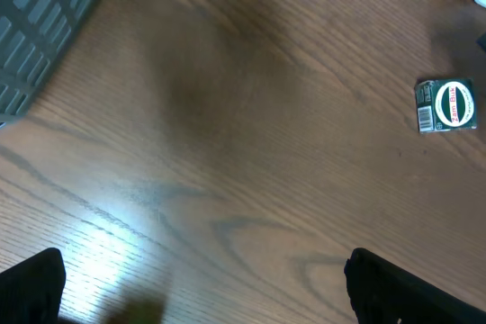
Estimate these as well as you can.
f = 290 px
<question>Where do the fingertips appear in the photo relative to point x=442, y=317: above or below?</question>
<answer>In the photo, the fingertips are above point x=442, y=317.</answer>
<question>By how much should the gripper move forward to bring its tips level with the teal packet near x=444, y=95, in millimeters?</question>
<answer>286 mm forward.</answer>
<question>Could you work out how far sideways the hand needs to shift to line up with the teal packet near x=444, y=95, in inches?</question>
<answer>Roughly 11.7 in right for the teal packet near x=444, y=95.</answer>
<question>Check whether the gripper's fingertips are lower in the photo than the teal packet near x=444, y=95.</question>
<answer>Yes.</answer>
